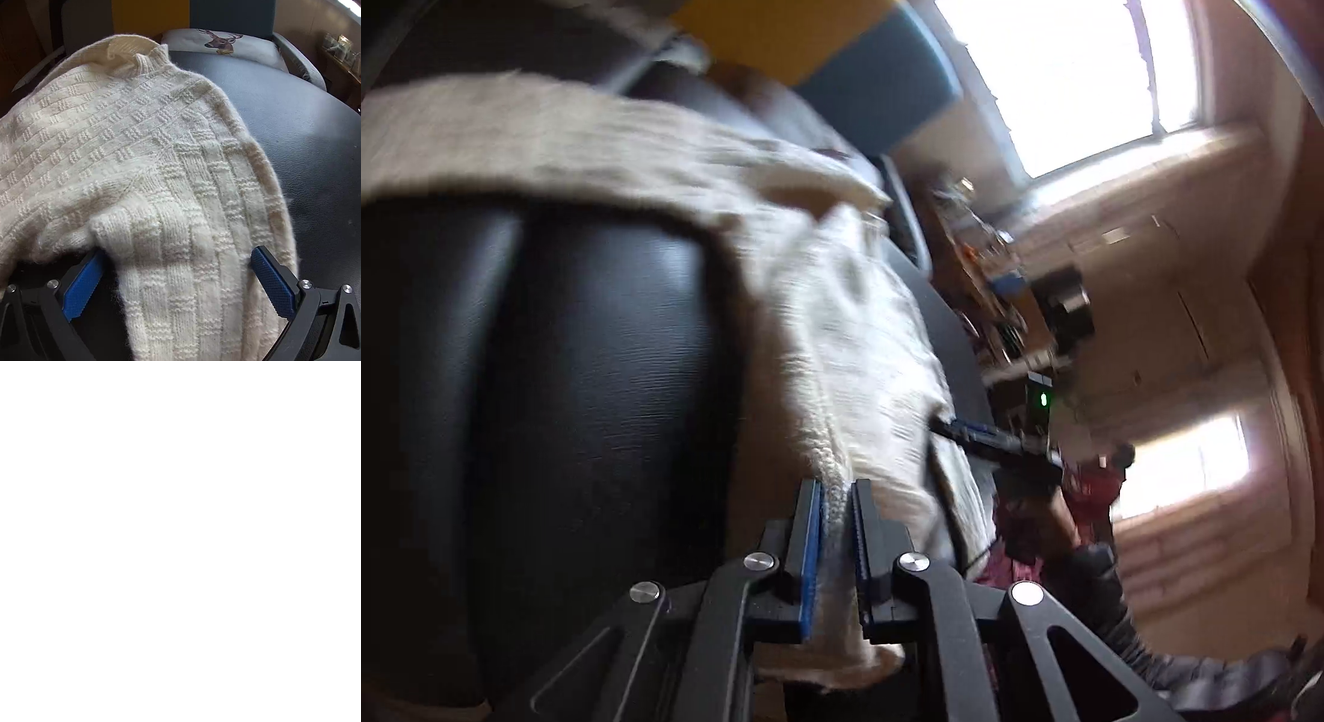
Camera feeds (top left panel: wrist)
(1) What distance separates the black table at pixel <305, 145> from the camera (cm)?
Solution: About 15.6cm.
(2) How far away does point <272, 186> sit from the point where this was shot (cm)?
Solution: About 12.0cm.
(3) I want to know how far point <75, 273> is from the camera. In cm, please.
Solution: About 6.9cm.
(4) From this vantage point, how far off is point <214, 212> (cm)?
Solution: About 11.5cm.
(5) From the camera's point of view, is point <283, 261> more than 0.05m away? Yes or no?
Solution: Yes.
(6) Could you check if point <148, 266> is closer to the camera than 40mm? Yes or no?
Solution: No.
